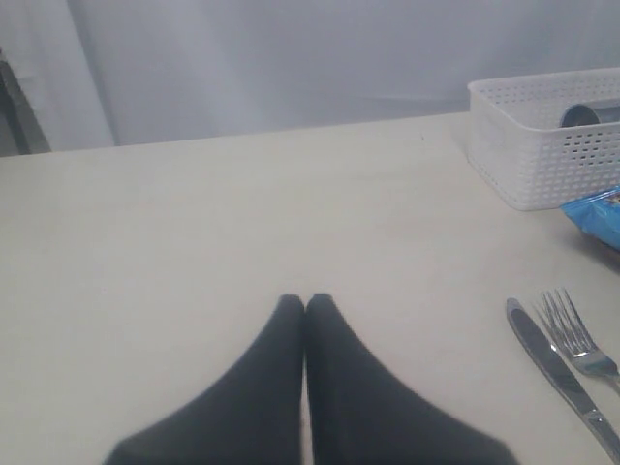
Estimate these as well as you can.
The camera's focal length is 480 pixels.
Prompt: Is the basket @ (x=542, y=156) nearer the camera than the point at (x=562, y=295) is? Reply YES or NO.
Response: NO

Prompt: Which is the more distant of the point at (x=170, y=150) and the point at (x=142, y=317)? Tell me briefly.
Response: The point at (x=170, y=150), it's more distant.

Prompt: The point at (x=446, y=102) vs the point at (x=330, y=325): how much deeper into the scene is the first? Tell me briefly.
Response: Depth difference is 75.4 centimeters.

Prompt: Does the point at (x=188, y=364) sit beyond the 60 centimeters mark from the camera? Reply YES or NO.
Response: NO

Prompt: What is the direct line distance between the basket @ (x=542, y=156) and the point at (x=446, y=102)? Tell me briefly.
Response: The distance is about 44.4 centimeters.

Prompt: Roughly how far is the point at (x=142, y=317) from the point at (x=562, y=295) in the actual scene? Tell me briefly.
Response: About 33.1 centimeters.

